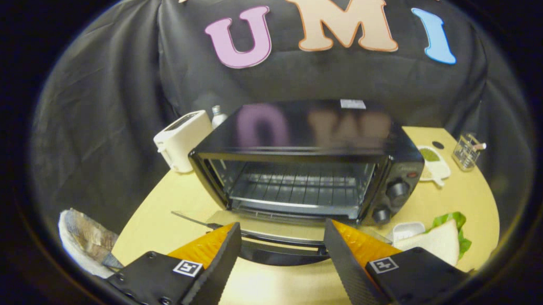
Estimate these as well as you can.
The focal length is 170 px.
| the point at column 356, row 74 depth from viewpoint | 49.8 cm |
| distance camera to the point at column 160, row 69 | 68.4 cm |
| more distant of the point at column 222, row 269 / the point at column 212, row 164 | the point at column 212, row 164 |
